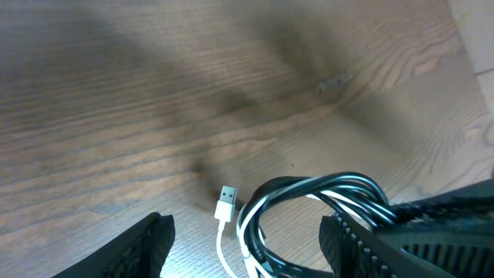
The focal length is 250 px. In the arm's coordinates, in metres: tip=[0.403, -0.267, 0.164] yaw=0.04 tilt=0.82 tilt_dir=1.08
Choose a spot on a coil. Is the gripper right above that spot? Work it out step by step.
Coil: pixel (309, 190)
Going straight down, the gripper lands at: (163, 209)
Error right in the image ≈ 0.054 m
Error up in the image ≈ 0.015 m
Image right, in the arm's axes = (cos(yaw), sin(yaw)) = (cos(0.04), sin(0.04)) = (0.999, 0.040)
Image up, in the arm's axes = (-sin(yaw), cos(yaw)) = (-0.040, 0.999)
Move = error right × image right + error up × image up = 0.054 × (0.999, 0.040) + 0.015 × (-0.040, 0.999) = (0.053, 0.017) m
Goal = tip + move = (0.403, -0.267) + (0.053, 0.017) = (0.456, -0.250) m
Length of the move = √(0.053² + 0.017²) = 0.056 m
Lined up (within 0.02 m)? 0.056 ≥ 0.02, so no
